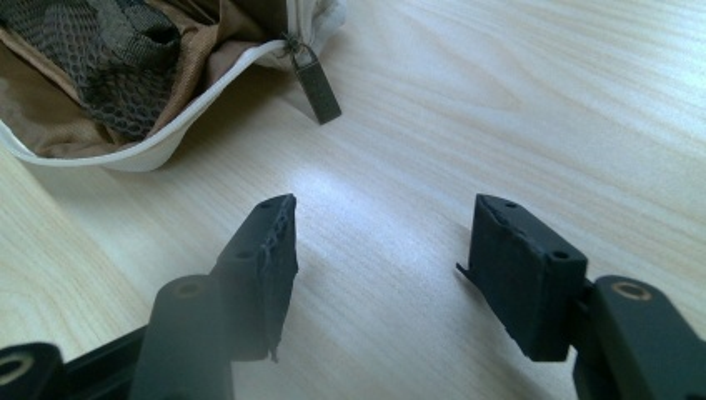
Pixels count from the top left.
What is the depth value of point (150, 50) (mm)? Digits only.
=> 105
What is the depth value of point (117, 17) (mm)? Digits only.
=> 106
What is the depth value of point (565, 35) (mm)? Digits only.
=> 156
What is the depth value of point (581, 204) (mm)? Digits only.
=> 121
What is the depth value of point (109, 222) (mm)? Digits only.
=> 134
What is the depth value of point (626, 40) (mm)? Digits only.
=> 151
